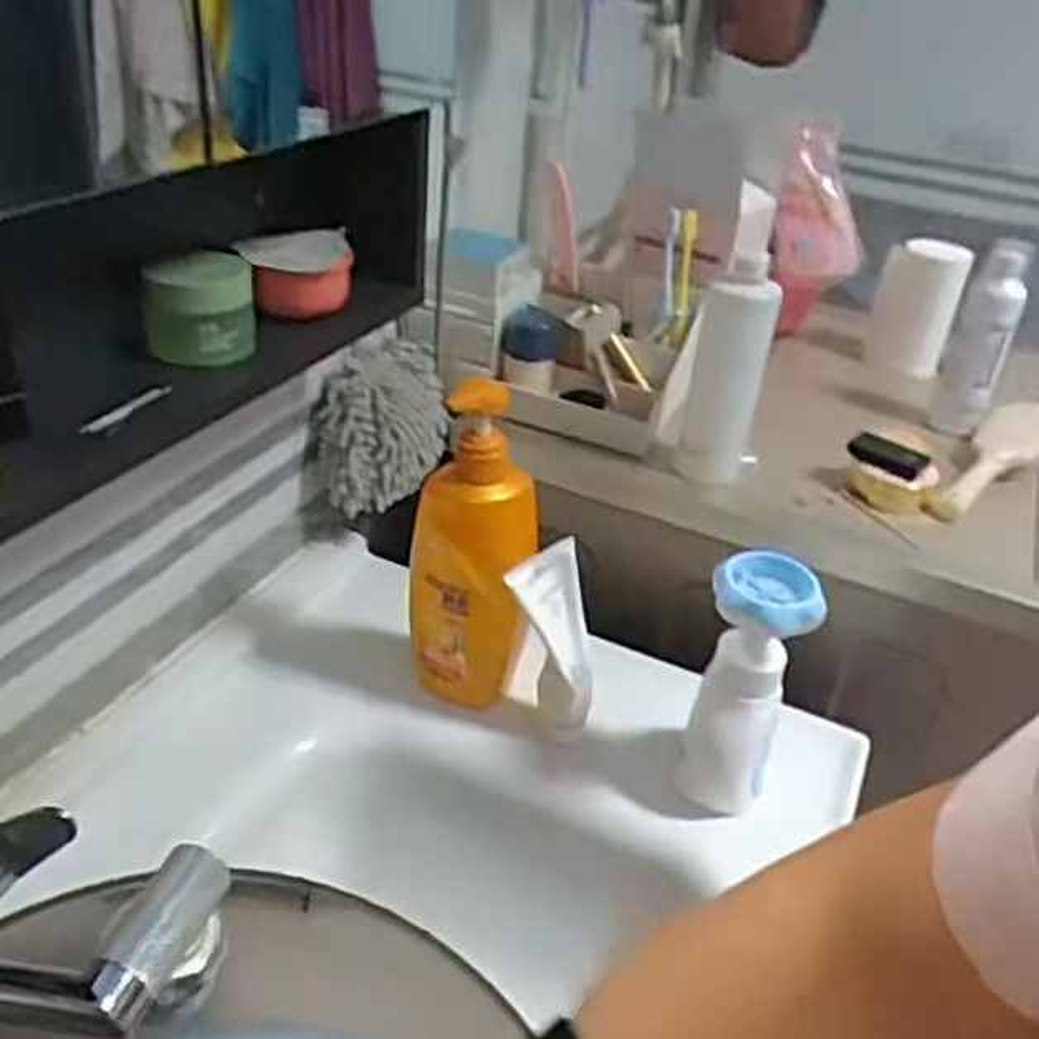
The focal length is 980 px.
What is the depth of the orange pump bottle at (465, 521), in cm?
71.0
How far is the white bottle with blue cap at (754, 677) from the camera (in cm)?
67.1
